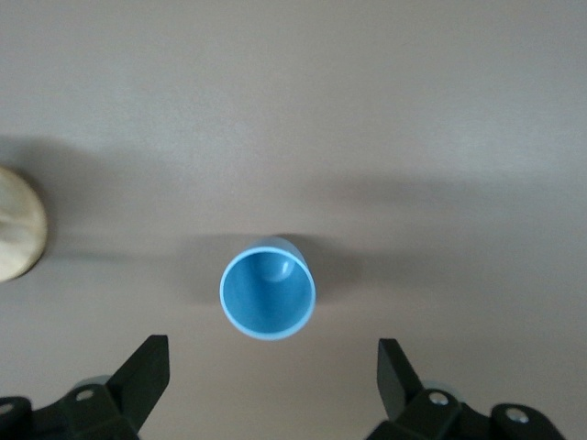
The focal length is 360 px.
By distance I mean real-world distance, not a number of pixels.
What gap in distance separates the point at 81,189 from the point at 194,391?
0.864ft

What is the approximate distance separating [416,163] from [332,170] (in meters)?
0.090

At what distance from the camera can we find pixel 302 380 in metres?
0.419

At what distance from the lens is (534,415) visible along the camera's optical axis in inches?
3.72

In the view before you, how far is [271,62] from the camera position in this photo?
1.164 feet

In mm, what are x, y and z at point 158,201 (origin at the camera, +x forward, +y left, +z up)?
(378, 147, 24)

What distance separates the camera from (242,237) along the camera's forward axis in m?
0.387

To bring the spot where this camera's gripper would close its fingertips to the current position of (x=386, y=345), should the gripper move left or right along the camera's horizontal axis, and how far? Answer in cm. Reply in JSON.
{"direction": "right", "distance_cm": 4.6}

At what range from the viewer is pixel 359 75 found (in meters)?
0.359

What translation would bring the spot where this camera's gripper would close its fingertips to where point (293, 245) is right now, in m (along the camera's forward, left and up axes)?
(0.214, -0.007, 0.040)

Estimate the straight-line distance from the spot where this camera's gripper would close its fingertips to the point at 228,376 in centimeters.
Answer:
28.7

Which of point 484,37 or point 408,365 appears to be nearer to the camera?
point 408,365

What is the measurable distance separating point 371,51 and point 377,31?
2.0 centimetres

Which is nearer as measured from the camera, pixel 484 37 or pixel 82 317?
pixel 484 37

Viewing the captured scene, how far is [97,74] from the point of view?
0.353 m

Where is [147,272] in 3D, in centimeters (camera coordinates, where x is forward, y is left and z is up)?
(39.2, 16.5, -5.4)

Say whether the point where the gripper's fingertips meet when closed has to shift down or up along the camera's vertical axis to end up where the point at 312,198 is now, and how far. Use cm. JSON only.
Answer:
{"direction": "up", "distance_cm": 8.9}

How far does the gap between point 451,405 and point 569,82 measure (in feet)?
1.330

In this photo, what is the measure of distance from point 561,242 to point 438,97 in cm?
21.6

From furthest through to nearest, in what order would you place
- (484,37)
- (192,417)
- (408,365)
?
(192,417) > (484,37) > (408,365)

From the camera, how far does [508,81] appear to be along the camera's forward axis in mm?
362

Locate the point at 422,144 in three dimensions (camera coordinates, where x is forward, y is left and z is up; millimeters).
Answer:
(373, -132, 84)

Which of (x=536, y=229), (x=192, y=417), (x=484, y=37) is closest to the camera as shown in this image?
(x=484, y=37)

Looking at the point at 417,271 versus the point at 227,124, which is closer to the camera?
the point at 227,124

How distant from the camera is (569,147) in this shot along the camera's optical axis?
0.376 metres

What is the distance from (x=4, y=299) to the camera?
394mm

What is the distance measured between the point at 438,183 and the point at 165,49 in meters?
0.313
